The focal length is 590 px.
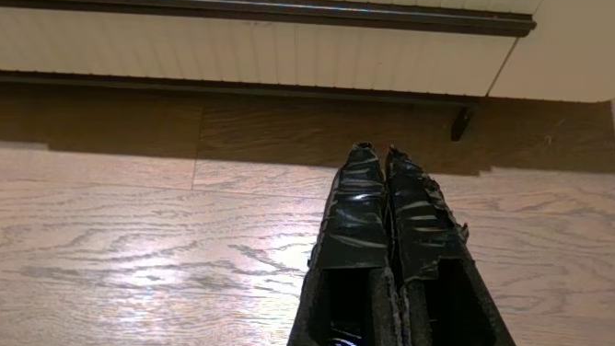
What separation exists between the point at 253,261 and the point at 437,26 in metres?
0.351

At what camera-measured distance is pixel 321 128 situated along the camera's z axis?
0.776 m

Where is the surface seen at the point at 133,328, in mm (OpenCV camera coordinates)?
(-205, 182, 688)

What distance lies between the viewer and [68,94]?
0.807 m

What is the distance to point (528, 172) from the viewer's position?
74.9 centimetres

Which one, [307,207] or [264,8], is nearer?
[264,8]

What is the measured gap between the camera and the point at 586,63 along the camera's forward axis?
590mm

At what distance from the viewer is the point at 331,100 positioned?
789mm

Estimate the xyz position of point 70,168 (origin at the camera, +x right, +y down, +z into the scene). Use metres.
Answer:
(-0.306, -0.005, 0.769)

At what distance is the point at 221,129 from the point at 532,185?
40.8 centimetres

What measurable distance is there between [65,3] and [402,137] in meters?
0.426

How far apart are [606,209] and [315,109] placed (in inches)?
15.58

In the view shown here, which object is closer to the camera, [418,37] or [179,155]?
[418,37]

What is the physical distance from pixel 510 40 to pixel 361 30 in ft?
0.465

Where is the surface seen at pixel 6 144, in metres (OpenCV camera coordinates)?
(-0.395, -0.037, 0.784)

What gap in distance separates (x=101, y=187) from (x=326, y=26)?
378 mm

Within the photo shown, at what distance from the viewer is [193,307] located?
0.694 meters

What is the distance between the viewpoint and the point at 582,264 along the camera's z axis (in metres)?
0.706

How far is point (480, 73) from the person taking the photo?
0.615 meters

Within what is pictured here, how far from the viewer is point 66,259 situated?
72.5 cm

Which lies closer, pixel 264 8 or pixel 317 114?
pixel 264 8
